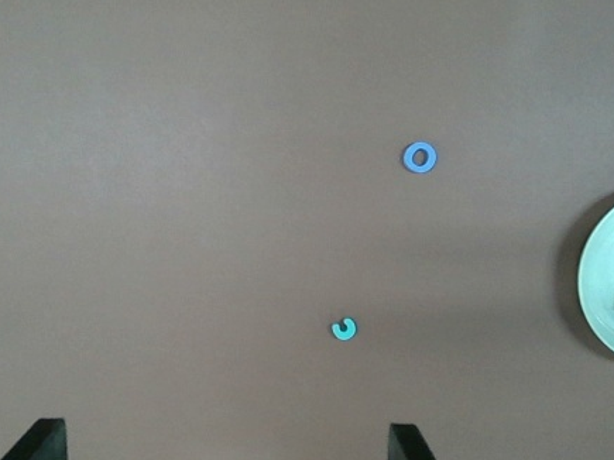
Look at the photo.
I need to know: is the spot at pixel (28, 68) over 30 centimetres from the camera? yes
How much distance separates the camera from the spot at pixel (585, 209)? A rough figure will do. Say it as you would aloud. sixty-two centimetres
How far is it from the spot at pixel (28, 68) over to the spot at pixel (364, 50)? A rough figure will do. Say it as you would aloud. thirty-seven centimetres
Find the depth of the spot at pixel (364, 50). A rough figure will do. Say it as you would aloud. sixty centimetres
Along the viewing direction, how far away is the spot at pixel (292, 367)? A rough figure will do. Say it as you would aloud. sixty-two centimetres
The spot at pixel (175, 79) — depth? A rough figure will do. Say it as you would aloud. fifty-nine centimetres
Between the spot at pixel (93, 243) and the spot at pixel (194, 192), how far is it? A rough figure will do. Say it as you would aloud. thirteen centimetres
